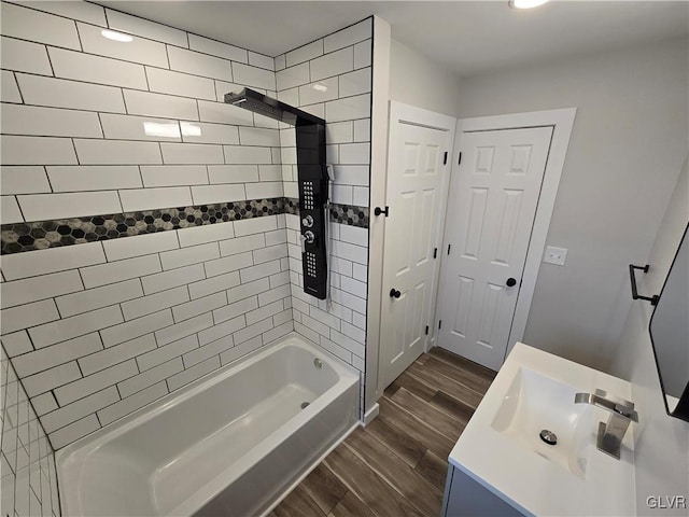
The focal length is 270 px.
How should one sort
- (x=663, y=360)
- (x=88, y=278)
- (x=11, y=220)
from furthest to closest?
(x=88, y=278)
(x=11, y=220)
(x=663, y=360)

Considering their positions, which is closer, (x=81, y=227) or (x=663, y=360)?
(x=663, y=360)

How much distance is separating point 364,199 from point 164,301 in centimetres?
116

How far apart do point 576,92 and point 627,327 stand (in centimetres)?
134

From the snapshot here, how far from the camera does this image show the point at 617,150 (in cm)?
149

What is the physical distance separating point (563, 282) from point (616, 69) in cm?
120

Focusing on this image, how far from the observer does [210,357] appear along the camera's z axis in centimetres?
169

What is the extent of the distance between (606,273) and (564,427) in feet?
3.33

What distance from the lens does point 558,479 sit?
0.81m

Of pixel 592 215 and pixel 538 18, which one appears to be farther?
pixel 592 215

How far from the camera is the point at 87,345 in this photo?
1.23m

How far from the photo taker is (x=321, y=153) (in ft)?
4.83

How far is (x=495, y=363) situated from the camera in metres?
2.25

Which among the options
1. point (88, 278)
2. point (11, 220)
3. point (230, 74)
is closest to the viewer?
point (11, 220)

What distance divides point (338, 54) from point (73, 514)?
2222 millimetres

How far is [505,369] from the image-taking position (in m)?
1.23

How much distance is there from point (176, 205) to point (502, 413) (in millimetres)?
1727

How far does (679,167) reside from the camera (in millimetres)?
1337

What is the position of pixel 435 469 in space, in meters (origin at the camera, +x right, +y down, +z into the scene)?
(0.52, 1.20, 1.57)

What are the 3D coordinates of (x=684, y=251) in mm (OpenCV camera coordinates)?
(993, -20, 802)

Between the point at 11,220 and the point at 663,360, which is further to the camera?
the point at 11,220

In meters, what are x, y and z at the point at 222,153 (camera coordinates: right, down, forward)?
(-0.66, -0.57, 1.49)

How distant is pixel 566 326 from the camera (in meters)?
1.83
